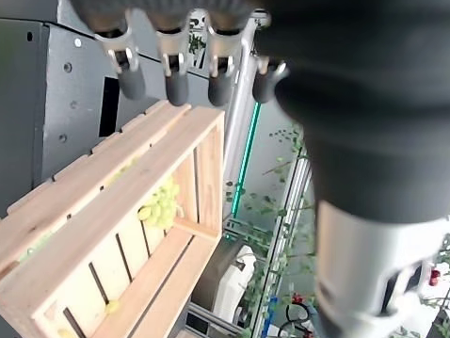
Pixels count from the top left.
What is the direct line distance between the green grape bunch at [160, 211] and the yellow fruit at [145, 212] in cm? 5.3cm.
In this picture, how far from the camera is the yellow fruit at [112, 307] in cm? 56.3cm.
